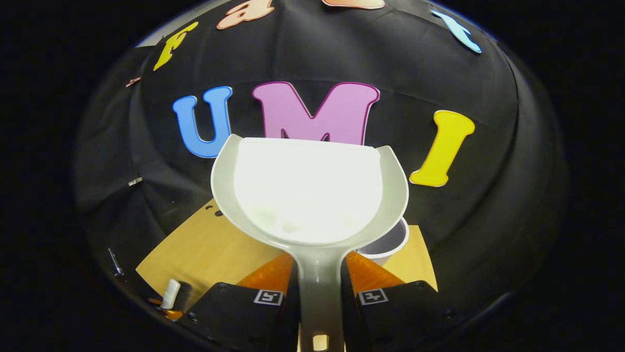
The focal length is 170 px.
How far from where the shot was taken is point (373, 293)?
0.194 ft

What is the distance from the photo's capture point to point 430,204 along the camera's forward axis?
0.38 meters

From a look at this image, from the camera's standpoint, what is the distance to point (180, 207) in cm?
61.2

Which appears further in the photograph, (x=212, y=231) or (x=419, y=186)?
(x=212, y=231)

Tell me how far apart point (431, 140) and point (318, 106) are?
0.848 feet

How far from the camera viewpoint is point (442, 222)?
0.41 m

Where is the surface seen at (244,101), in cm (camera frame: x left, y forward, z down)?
(15.4, 31.3, -18.8)

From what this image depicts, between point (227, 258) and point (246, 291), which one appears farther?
point (227, 258)

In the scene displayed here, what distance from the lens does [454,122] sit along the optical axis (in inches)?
9.49

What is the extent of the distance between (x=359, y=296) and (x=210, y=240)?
1.969 feet

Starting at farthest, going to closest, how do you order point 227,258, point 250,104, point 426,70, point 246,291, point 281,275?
point 227,258 > point 250,104 > point 426,70 > point 281,275 > point 246,291

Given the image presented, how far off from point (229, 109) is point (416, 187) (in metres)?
0.51

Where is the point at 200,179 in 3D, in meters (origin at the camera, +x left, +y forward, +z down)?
(0.392, 0.482, 0.014)

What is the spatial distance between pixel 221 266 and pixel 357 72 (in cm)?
65.9

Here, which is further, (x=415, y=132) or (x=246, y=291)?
(x=415, y=132)

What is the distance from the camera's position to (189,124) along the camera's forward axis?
0.36 meters

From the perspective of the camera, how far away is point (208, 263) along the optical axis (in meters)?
0.38

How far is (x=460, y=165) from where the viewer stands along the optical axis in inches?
11.47

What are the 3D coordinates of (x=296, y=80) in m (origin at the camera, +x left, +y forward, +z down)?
(0.033, 0.270, -0.211)

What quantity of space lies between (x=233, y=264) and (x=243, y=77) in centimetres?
57.6

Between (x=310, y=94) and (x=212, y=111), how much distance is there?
0.843ft

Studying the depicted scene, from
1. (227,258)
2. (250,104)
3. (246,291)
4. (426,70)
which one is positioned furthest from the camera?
(227,258)

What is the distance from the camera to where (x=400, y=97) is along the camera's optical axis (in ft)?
0.83
